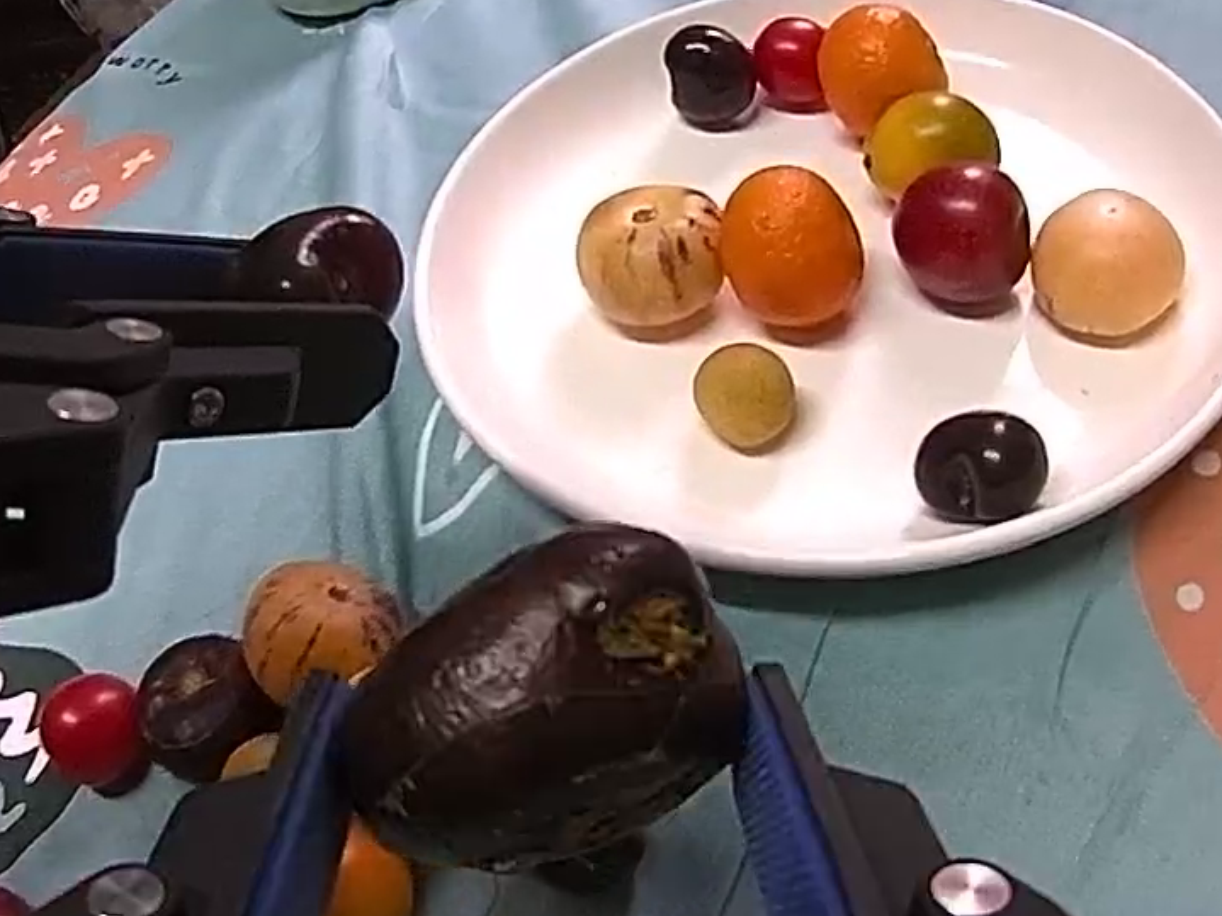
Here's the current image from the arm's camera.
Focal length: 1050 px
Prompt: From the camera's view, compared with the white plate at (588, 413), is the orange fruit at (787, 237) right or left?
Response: Right

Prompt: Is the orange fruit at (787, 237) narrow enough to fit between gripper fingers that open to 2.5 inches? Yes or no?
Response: Yes

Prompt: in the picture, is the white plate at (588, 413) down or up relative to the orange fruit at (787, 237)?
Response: Down

